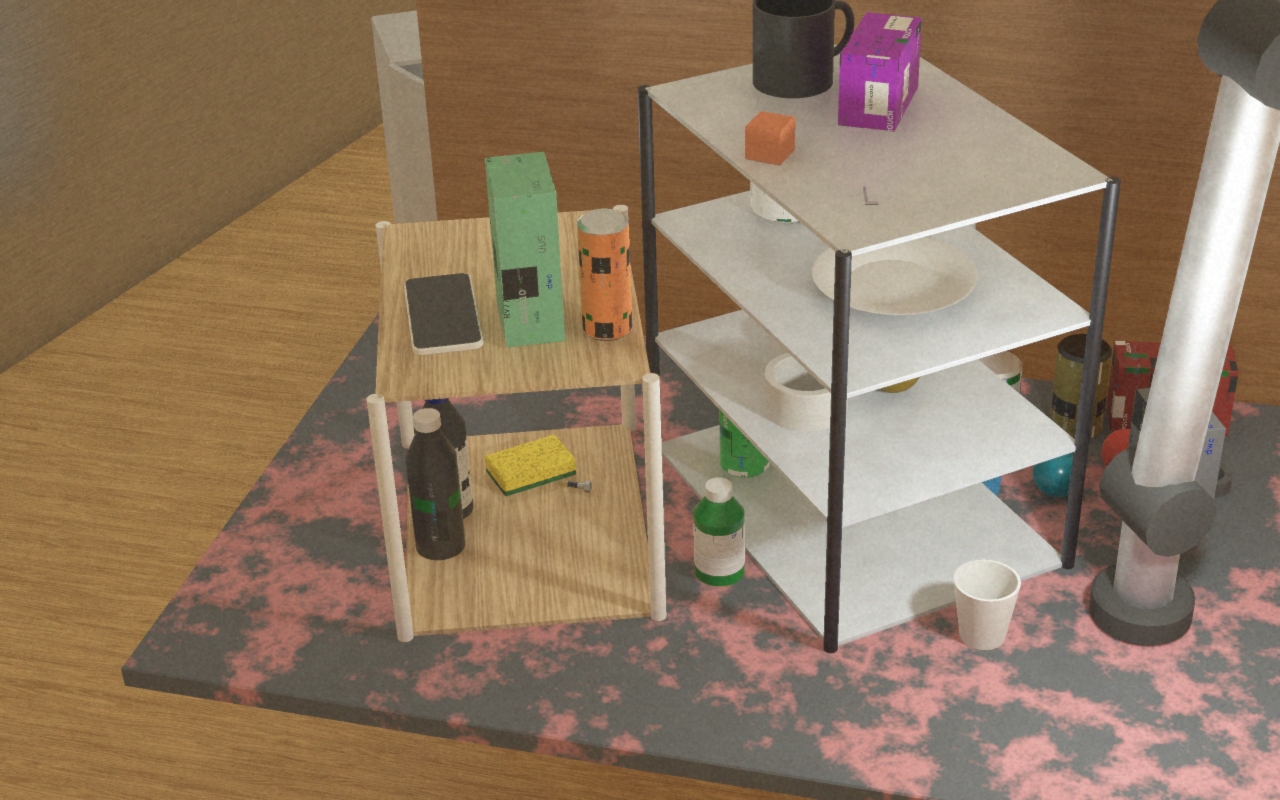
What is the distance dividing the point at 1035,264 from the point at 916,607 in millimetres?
773

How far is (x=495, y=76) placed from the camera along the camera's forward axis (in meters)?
2.767

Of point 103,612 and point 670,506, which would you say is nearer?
point 670,506

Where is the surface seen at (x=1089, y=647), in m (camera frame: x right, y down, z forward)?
(0.486, 0.268, 2.060)

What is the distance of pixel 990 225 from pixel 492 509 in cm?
87.1

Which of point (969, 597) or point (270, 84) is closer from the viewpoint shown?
point (969, 597)

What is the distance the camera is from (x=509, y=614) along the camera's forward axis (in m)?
2.126

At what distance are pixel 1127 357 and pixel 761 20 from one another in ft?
2.183

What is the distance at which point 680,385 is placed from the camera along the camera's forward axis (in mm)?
2519

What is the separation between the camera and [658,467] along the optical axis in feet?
6.578

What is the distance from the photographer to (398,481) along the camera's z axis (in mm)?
2356

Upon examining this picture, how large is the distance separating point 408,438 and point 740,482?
427 millimetres

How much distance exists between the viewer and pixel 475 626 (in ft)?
6.925

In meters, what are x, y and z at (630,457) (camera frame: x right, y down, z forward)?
(-0.012, 0.072, 2.374)

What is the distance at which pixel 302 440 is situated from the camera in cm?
243.8

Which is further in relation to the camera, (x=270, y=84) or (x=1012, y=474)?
(x=270, y=84)

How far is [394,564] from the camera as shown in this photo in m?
2.042
